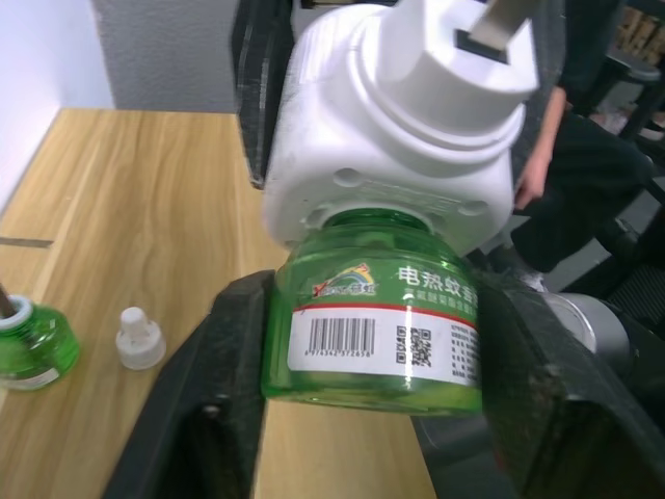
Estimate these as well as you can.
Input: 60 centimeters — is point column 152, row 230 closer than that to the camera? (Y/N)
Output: Y
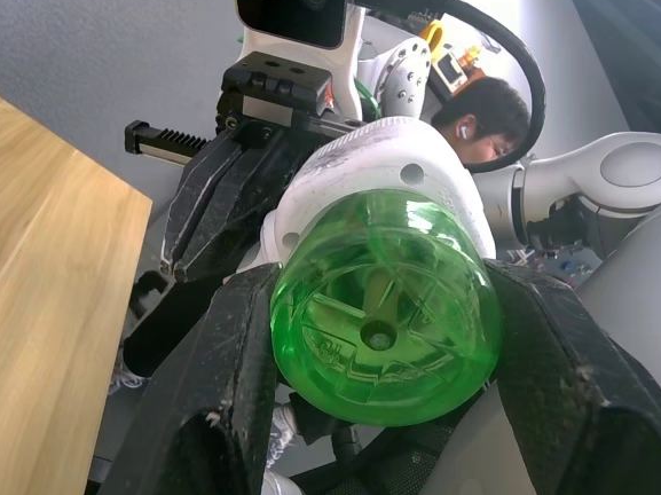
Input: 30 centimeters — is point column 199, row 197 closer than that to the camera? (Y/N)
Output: Y
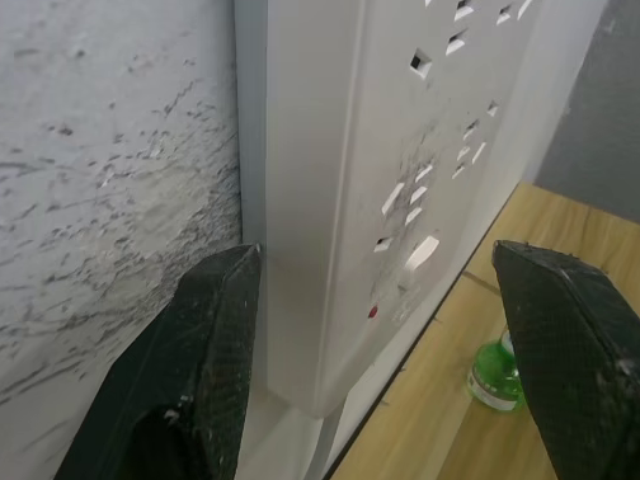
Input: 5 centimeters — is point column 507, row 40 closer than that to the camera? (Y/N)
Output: N
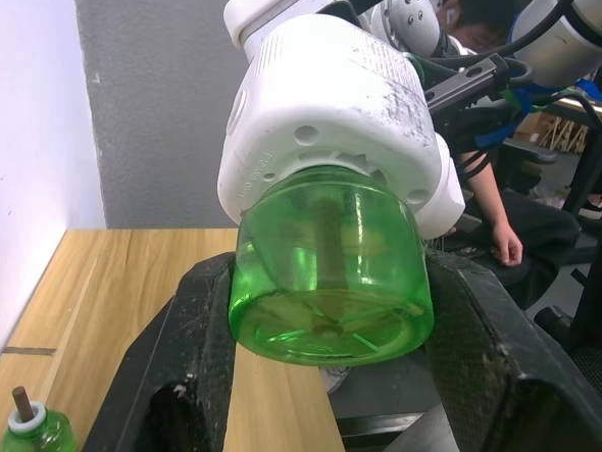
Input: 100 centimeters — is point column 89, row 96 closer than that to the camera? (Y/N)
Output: Y
